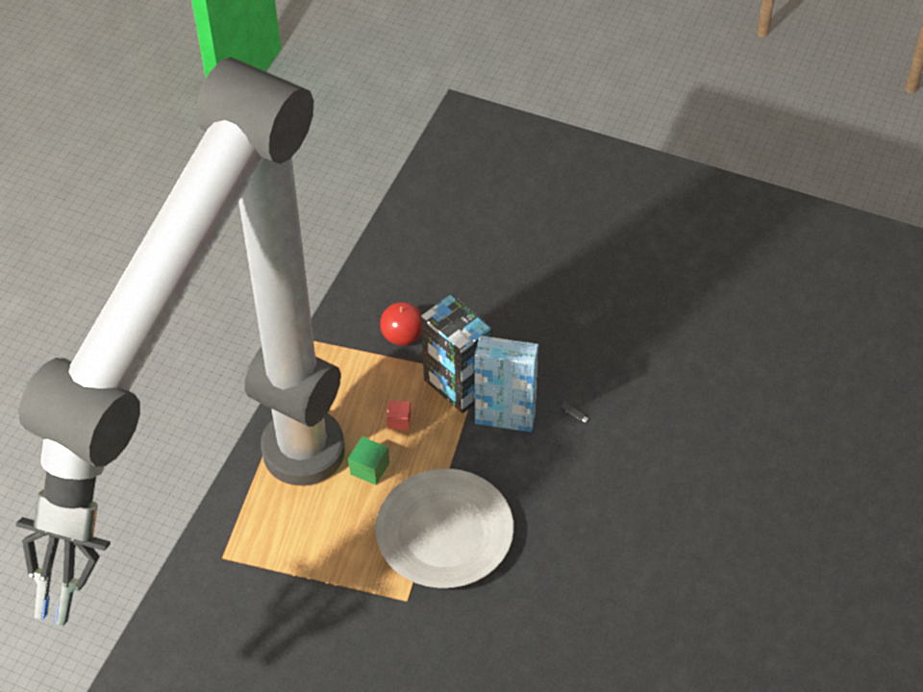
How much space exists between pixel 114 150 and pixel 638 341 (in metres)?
1.666

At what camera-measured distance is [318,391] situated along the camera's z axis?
2.420 metres

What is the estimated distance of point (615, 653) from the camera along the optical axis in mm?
2401

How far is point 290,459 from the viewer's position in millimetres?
2557

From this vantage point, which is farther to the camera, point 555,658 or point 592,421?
point 592,421

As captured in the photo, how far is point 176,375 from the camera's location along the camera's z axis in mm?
3536

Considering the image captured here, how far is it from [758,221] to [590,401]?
47.2cm

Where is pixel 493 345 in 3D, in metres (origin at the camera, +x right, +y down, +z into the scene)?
(0.047, -0.001, 2.505)

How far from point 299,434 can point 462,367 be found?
26.3cm

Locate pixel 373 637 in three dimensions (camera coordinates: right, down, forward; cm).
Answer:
(-12.4, 41.3, 242.0)

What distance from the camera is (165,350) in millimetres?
3575

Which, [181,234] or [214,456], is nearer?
[181,234]

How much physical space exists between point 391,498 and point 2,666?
1.027m

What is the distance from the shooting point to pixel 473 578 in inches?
96.46

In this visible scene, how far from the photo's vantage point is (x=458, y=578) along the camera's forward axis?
245.6 cm

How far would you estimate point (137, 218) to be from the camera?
379.5 centimetres

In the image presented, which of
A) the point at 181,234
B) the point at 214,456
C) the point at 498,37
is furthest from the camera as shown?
the point at 498,37

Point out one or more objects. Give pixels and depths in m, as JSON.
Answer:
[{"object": "block", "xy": [399, 415], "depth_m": 2.606}, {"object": "box", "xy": [452, 350], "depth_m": 2.537}]
